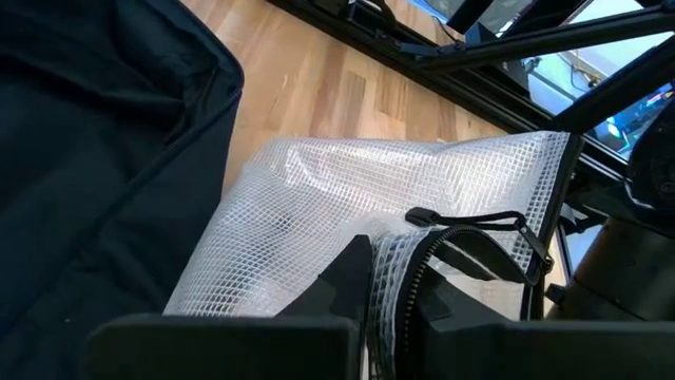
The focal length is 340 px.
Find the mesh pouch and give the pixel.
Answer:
(348, 201)

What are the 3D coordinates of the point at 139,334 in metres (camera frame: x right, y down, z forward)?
(-0.020, 0.014, 0.034)

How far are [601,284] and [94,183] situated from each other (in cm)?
32.3

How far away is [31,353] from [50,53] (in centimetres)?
19.9

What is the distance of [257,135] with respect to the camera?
1.008 ft

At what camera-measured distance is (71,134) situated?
225mm

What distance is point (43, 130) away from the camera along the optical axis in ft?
0.72

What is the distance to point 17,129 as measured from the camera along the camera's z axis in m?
0.21

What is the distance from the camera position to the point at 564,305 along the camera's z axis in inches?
8.72

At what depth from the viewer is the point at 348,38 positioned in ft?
1.41

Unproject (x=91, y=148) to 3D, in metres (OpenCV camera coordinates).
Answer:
(-0.168, -0.030, 0.227)

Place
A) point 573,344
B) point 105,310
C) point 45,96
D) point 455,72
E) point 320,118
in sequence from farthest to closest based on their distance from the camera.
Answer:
point 455,72 → point 320,118 → point 45,96 → point 105,310 → point 573,344

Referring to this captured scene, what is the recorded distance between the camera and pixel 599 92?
45.5cm

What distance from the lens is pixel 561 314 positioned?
221 mm

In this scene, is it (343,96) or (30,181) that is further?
(343,96)

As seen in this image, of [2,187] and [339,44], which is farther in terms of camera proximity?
[339,44]

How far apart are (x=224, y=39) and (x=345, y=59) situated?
0.475 feet

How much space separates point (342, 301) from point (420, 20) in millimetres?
580
